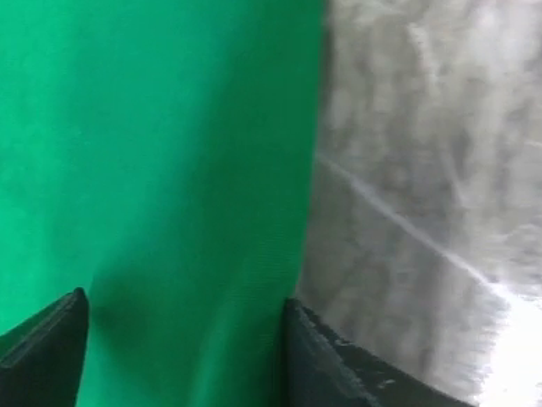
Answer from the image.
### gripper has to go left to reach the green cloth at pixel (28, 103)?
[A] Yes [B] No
[A]

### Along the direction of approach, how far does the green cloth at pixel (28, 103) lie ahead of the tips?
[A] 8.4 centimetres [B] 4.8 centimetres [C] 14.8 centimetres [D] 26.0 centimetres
[B]

